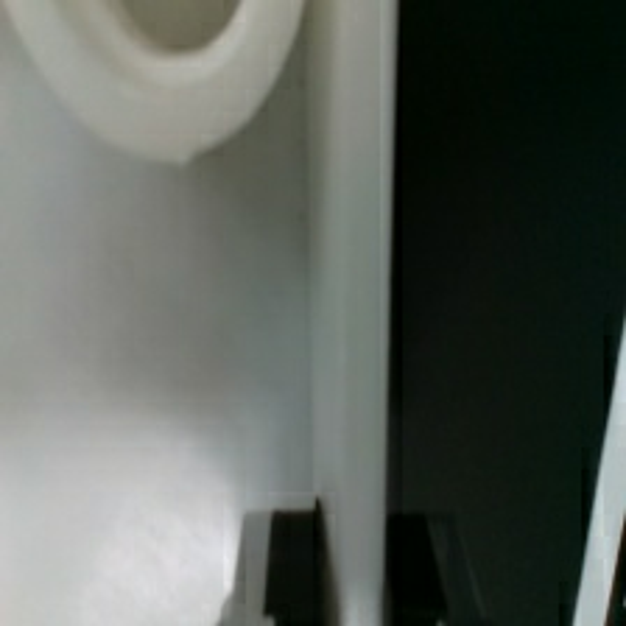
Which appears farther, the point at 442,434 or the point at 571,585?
the point at 571,585

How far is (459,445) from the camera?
86 millimetres

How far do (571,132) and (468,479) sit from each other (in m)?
0.049

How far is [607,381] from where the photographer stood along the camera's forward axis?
0.113m

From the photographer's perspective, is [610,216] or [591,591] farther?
[591,591]

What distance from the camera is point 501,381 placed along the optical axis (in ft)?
0.282

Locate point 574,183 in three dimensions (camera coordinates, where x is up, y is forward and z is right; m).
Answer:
(0.016, 0.099, 0.058)

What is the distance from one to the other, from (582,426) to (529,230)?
0.135 feet

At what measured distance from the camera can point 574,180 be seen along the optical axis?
99mm

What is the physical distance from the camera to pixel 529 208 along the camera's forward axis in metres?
0.095

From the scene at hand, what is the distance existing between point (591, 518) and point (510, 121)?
7.0 cm

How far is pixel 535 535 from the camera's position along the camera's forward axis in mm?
118

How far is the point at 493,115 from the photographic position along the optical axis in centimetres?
9.0

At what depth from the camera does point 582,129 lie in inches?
3.84

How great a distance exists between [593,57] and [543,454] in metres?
0.053

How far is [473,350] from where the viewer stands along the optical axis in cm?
8.3

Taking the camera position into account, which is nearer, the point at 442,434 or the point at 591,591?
the point at 442,434

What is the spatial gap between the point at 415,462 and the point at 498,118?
0.143 ft

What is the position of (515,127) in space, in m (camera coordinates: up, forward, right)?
(0.022, 0.094, 0.042)

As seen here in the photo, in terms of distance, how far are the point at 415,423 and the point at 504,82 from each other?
0.145 feet

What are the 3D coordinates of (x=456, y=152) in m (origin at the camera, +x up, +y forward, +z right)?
(0.015, 0.075, 0.024)
